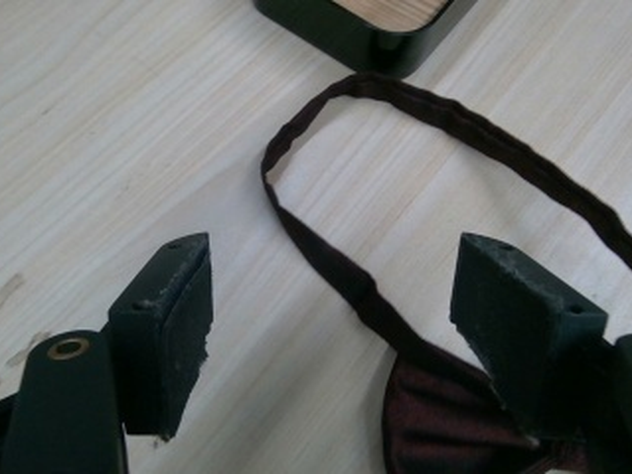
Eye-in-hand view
is point <24, 196> nearer to camera compared to point <147, 388>
A) No
B) Yes
A

Along the camera's depth axis, how much farther is the strap @ <322, 259> than the bow @ <439, 415>?
A) 0.098 metres
B) 0.049 metres
C) 0.198 metres
D) 0.024 metres
D

Estimate the distance from the camera to point <129, 34>.
A) 0.433 metres
B) 0.206 metres
B

Say how far the strap @ <322, 259> is from the bow @ <439, 415>.
A) 0.067 metres
B) 0.045 metres
C) 0.101 metres
A

